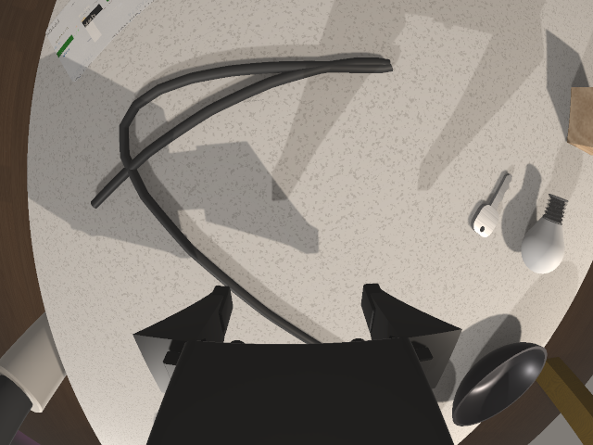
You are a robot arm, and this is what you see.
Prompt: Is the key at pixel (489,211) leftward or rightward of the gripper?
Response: right

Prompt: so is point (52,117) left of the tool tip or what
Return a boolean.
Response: true

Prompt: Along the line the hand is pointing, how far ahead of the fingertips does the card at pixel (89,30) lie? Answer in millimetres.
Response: 27 mm

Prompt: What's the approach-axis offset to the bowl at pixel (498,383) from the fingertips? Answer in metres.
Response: 0.020 m

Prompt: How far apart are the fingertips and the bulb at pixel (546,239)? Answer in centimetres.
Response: 16.2 cm

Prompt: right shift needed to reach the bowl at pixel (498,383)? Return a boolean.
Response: true

